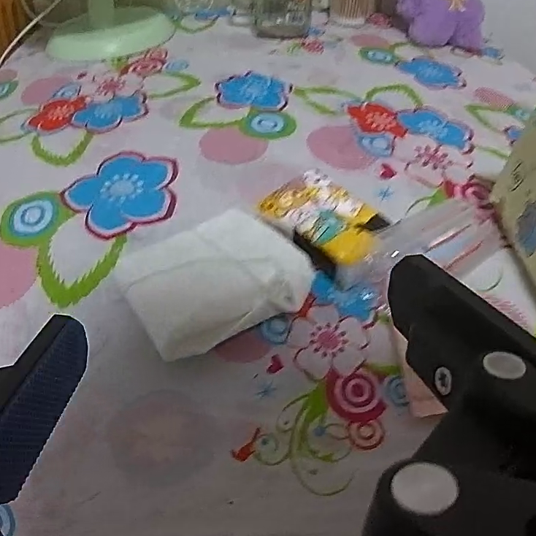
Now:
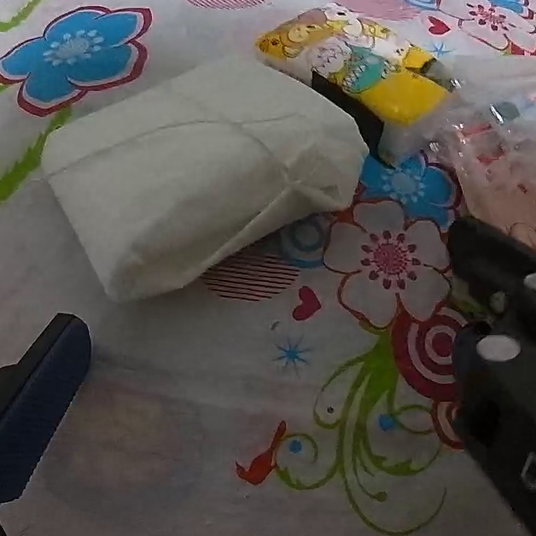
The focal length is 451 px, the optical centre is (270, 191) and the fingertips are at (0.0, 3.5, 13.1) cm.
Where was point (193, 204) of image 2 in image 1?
[211, 306]
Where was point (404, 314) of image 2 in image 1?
[333, 372]
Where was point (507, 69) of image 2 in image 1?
[422, 222]
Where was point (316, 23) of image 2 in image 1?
[299, 190]
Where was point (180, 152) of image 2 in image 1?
[203, 275]
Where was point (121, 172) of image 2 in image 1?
[167, 286]
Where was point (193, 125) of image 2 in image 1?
[211, 259]
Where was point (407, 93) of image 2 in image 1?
[352, 244]
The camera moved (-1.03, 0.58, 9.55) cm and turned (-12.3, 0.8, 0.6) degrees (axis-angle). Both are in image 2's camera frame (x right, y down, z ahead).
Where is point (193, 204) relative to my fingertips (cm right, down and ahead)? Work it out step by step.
In image 1: (211, 306)
Lens distortion: too large to triangulate
Depth by eye ~ 11.4 cm
Right of the camera = (x - centre x) * depth / focal length = (193 - 270) * 11.4 / 451 = -1.9 cm
Down from the camera = (y - centre y) * depth / focal length = (204 - 191) * 11.4 / 451 = 0.3 cm
From the fingertips = (right, down, depth) - fingertips = (-1.9, 0.3, 11.4) - (0.0, 3.5, 13.1) = (-1.9, -3.2, -1.7) cm
Between the fingers? no
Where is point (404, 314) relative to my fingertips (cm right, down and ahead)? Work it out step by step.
In image 1: (333, 372)
Lens distortion: significant, but it mostly cancels in the depth
With the camera's turn undone = (333, 372) rotated by (12.3, -0.8, -0.6) degrees = (324, 266)
Disparity in x = 324 - 404 = -80 px
Pixels from centre = 324 - 270 = 54 px
Depth = (focal length * move right - pixels from centre * move ahead) / disparity = (451 * (-1.03) - 54 * 9.55) / (-80) = (-464.53 - 515.7) / (-80) = -980.23 / (-80) = 12.3 cm
Right of the camera ~ 3.9 cm
Down from the camera ~ 3.5 cm
From the fingertips = (right, down, depth) - fingertips = (3.9, 3.5, 12.3) - (0.0, 3.5, 13.1) = (3.9, 0.0, -0.8) cm
Between the fingers? maybe
